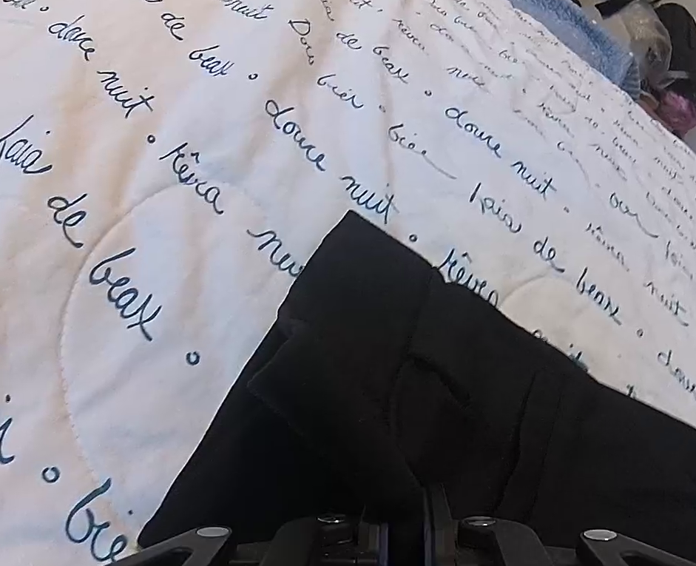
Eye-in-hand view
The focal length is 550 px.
How far from the camera would you say the pants seen at [419, 374] is? Tell me briefly. -> Somewhere near 0.199m.
Tell me how far it is between point [177, 103] and point [556, 305]. Tell me briefly. -> Best guess: 0.222m.
At which pixel can you see the quilt, and how far away, in m? -> [48, 182], 0.189m
For point [600, 516] and point [685, 156], which is farther from the camera? Tell me briefly. -> I'd go with point [685, 156].
